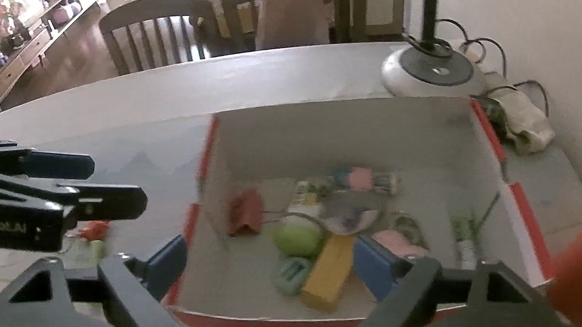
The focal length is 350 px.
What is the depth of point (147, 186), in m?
0.42
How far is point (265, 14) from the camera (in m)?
0.93
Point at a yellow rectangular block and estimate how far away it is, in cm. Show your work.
Location: (332, 268)
Edge pixels: (314, 264), (347, 278)
Apparent span = sqrt((347 - 314)^2 + (278 - 264)^2) = 36 px
Real span: about 3.0 cm
Distance from the camera = focal length * real span / apparent span = 350 * 3.0 / 36 = 29.2 cm
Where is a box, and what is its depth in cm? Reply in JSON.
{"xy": [444, 151], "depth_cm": 34.1}
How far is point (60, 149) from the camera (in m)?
0.50
